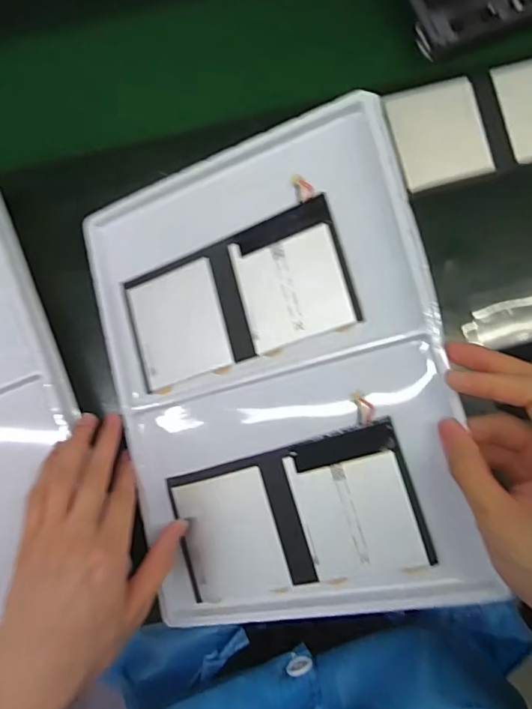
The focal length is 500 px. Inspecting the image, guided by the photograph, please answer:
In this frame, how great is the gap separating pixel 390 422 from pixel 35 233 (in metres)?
0.312

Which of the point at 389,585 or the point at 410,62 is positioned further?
the point at 410,62

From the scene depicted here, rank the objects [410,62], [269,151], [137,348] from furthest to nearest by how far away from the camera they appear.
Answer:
[410,62], [137,348], [269,151]

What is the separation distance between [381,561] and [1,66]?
518 millimetres

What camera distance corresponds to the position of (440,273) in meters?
0.405

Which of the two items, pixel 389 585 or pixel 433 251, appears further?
pixel 433 251

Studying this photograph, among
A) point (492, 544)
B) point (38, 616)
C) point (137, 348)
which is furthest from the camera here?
point (137, 348)

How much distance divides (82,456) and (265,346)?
0.486 ft

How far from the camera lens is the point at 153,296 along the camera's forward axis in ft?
1.284

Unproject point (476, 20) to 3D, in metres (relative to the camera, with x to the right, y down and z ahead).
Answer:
(0.176, -0.278, 0.420)

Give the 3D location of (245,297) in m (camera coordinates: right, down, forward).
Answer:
(-0.015, -0.041, 0.361)

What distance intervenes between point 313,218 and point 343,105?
0.073 meters

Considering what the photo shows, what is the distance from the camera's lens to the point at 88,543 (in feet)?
1.038

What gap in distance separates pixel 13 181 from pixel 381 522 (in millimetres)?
385

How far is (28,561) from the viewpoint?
316 millimetres

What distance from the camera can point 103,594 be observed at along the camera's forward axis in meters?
0.307

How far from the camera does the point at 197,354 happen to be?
0.376 meters

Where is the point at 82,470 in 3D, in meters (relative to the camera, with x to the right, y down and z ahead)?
(-0.126, 0.080, 0.346)

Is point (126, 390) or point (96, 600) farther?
point (126, 390)

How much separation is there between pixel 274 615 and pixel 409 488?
135mm

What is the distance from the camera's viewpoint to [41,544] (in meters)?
0.318

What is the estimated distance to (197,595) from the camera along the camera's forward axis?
366 mm

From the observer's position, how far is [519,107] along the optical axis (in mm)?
424
